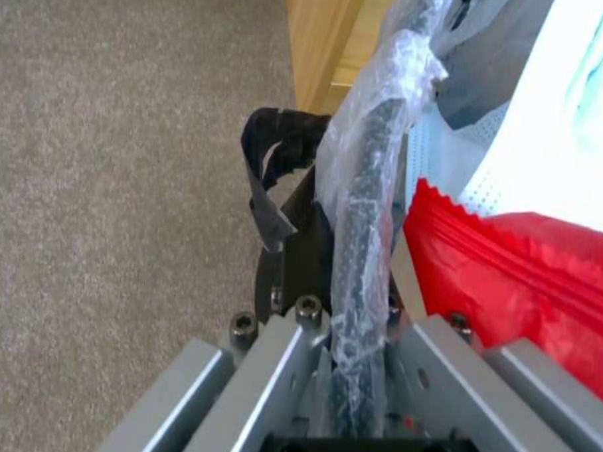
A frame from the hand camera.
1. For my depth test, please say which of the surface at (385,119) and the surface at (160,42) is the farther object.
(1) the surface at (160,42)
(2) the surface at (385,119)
1
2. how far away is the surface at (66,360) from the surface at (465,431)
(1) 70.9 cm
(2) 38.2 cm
2
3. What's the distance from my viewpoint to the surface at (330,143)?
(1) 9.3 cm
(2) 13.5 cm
2
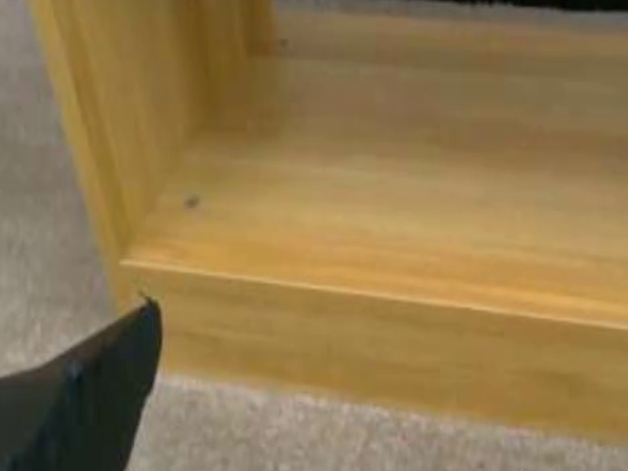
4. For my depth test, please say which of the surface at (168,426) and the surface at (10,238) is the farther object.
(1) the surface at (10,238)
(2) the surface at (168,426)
1
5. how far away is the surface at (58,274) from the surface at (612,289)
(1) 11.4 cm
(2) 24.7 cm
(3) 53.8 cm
3
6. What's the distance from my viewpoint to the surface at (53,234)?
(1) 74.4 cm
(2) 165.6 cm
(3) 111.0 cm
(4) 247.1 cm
1
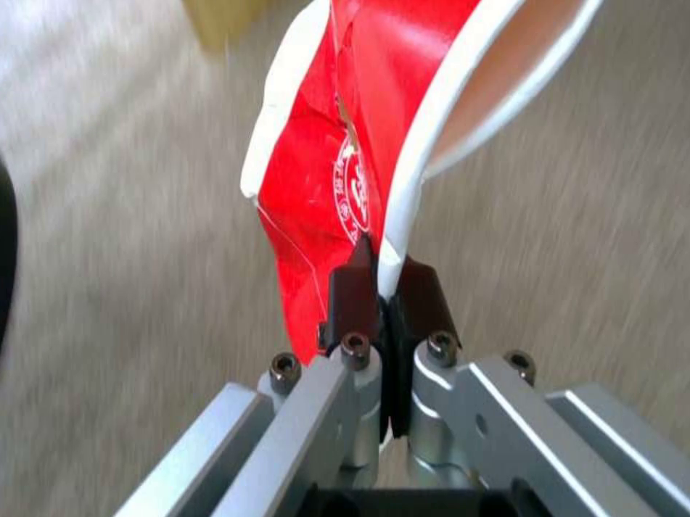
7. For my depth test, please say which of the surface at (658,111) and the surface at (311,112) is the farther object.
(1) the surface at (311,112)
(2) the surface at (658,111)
2
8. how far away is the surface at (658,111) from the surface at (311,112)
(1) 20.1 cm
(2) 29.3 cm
2
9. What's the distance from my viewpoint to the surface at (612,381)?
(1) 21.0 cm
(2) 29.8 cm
1
